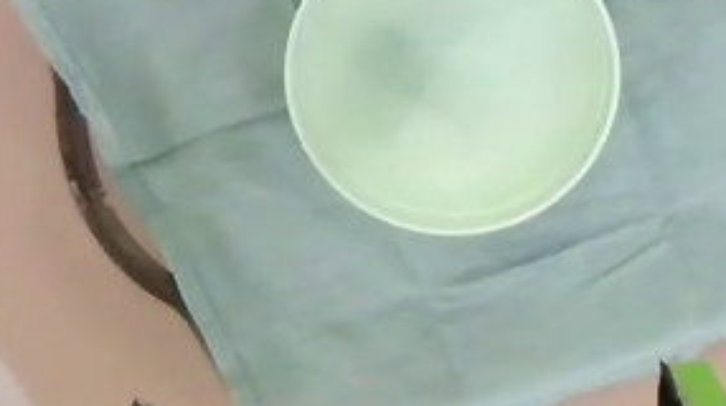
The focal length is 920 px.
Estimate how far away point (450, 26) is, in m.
0.351
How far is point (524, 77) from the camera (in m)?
0.359
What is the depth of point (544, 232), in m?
0.384
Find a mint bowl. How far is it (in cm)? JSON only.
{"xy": [453, 72], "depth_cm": 35.7}
